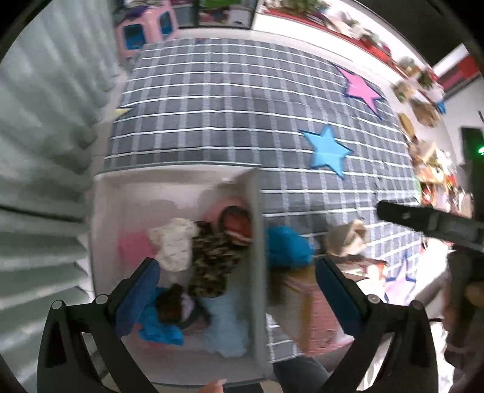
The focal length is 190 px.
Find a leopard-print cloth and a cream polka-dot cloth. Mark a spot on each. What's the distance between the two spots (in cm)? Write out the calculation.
Leopard-print cloth: at (212, 260), depth ≈ 20.7 cm
Cream polka-dot cloth: at (175, 245), depth ≈ 20.2 cm
Difference across the image ≈ 4.5 cm
Depth difference = 20.7 - 20.2 = 0.5 cm
Total distance = √(difference across the image² + depth difference²) = √(4.5² + 0.5²) = 4.5 cm
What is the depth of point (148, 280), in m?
0.094
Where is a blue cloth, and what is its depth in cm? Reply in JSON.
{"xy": [160, 328], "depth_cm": 17.8}
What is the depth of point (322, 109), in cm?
35.1
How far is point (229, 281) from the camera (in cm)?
25.1
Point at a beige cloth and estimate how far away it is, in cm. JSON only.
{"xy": [348, 239], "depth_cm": 23.6}
